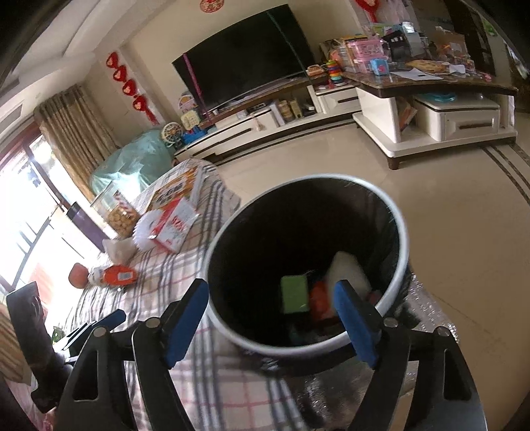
How far off is the waste bin at 308,262 from whoever took this picture?
Answer:
About 29.9 centimetres.
What's the grasp width for the green packet at 294,293?
Answer:
About 3.5 centimetres.
How much distance separates the camera from the green packet at 294,293?
Answer:
About 24.9 centimetres.
